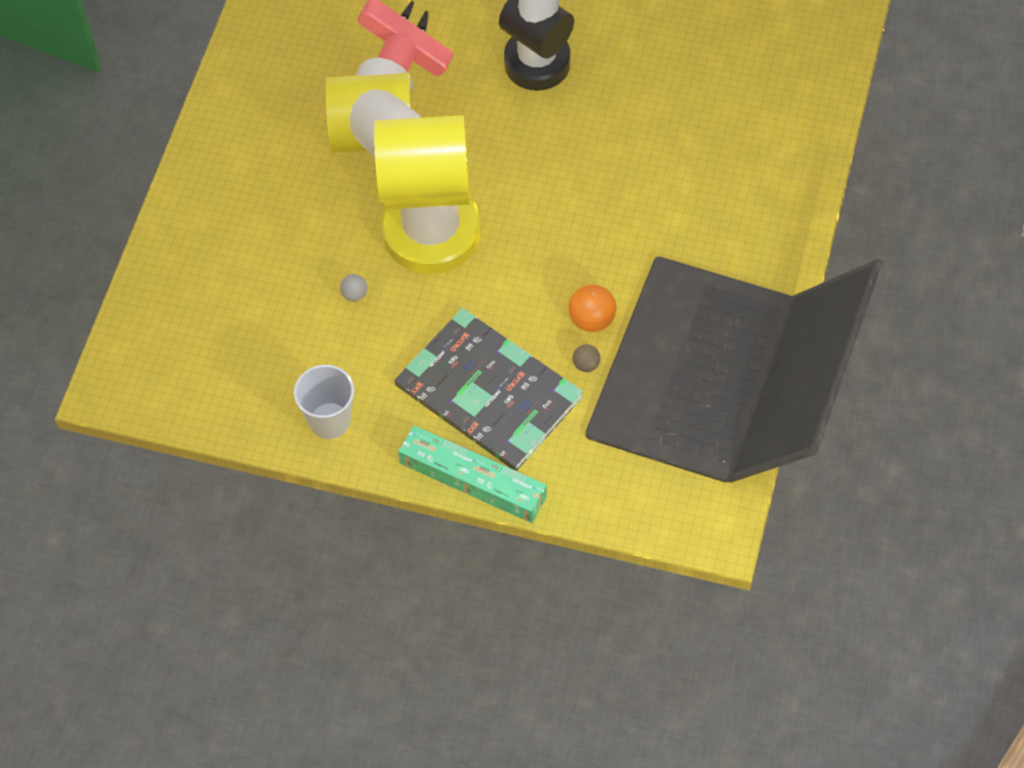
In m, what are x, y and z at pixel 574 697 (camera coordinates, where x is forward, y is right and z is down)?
(3.810, 0.104, 0.520)

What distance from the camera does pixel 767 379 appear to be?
3.217 m

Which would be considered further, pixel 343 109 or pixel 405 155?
pixel 343 109

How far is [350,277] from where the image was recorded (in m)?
3.296

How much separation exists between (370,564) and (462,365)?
0.784 metres

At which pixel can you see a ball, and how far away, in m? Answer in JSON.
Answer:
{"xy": [586, 358], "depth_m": 3.224}

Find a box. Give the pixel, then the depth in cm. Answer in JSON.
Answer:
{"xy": [472, 474], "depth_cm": 313.9}

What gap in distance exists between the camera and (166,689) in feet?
12.578

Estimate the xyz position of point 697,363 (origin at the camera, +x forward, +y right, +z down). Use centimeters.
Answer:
(324.4, 26.2, -2.9)

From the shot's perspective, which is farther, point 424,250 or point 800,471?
point 800,471

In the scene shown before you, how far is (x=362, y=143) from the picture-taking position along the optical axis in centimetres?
322.9

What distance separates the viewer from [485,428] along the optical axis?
3.198 meters

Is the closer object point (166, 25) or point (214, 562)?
point (214, 562)

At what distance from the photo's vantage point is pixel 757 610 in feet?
12.721

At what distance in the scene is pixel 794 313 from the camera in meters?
3.259

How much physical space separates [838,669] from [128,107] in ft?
5.674

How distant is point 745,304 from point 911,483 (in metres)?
0.834

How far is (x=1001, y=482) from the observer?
3.982 meters

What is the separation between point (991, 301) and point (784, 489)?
544 millimetres
